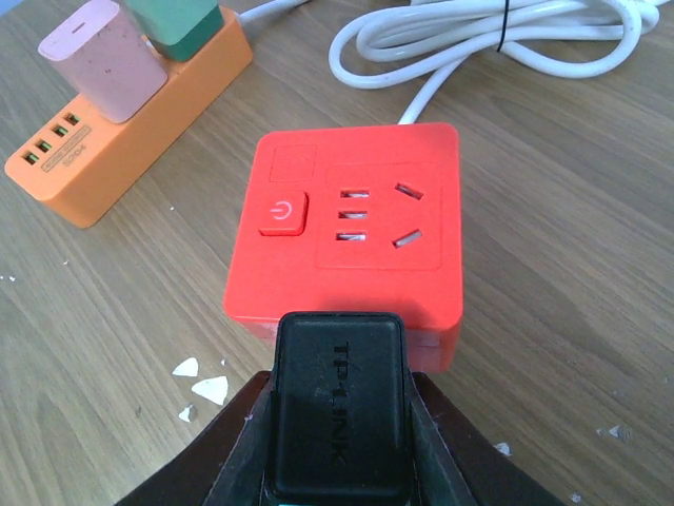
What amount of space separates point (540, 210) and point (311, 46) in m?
0.180

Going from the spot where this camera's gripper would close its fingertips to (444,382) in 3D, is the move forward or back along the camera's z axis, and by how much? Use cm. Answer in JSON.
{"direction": "forward", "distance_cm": 7.6}

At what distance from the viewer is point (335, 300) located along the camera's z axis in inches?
3.87

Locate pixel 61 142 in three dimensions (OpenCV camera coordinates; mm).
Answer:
(-155, -63, 229)

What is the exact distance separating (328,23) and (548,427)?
0.269m

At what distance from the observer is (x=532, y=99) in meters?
0.223

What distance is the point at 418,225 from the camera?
0.336ft

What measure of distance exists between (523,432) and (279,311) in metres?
0.119

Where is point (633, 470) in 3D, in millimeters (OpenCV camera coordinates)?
(107, 79, 148)

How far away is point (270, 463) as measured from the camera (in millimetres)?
62

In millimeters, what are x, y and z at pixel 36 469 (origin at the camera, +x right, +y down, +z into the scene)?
(-138, 98, 186)

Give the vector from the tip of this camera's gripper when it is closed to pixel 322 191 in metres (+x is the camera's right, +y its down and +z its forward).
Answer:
(-0.005, -0.050, 0.015)

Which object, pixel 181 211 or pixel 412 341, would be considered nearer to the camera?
pixel 412 341

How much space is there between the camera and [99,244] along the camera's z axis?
9.21 inches

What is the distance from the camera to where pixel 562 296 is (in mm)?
178

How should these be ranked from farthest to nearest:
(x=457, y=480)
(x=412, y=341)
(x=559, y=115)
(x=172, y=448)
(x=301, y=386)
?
1. (x=559, y=115)
2. (x=172, y=448)
3. (x=412, y=341)
4. (x=301, y=386)
5. (x=457, y=480)

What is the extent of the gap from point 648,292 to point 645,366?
3.2 cm

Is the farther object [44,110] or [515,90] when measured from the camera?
[44,110]

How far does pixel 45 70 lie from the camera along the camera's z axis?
314mm

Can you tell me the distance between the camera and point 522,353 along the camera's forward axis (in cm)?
17.1

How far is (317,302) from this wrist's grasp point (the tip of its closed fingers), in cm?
2.3

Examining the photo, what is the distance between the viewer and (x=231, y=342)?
0.642 feet

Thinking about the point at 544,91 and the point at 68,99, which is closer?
the point at 544,91

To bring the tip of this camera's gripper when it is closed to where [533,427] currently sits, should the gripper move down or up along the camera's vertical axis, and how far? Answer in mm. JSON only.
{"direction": "down", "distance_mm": 35}

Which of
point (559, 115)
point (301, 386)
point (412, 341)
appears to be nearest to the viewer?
point (301, 386)

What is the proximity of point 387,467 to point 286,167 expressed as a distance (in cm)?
8.1

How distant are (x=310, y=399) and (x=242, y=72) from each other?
250 millimetres
